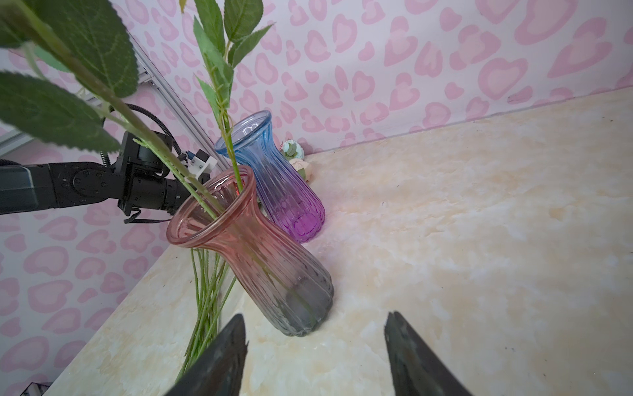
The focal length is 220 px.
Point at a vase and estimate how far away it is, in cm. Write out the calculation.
Pixel: (293, 205)
Edge pixels: (243, 119), (311, 238)
Apparent size = √((311 − 243)² + (238 − 119)²) = 137 px
Actual size ≈ 23.3 cm
Distance = focal length × actual size / apparent size = 220 × 23.3 / 137 = 37.4 cm
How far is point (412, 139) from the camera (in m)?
0.509
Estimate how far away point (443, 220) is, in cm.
33.7
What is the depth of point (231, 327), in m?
0.082
